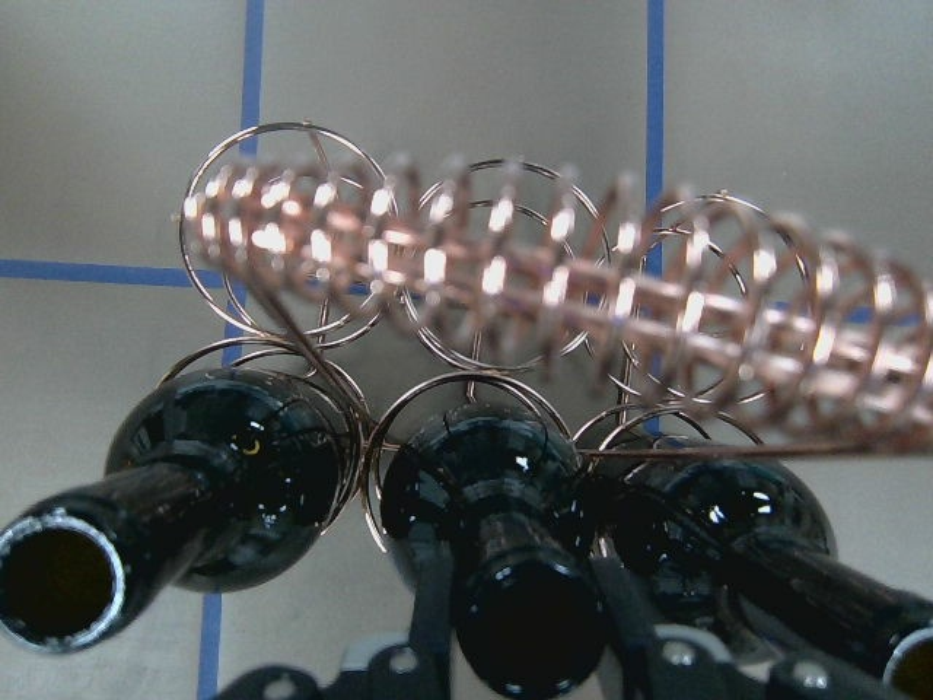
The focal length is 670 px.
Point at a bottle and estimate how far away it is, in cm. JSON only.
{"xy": [231, 465], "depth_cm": 18.2}
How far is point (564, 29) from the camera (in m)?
0.400
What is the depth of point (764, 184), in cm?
40.0
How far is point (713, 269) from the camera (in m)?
0.395
